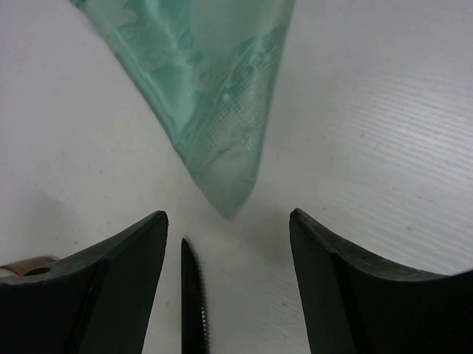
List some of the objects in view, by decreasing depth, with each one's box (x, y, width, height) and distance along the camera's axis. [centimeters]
- black serrated strip: [181, 239, 29, 115], 19.3 cm
- green cloth: [71, 0, 223, 218], 19.1 cm

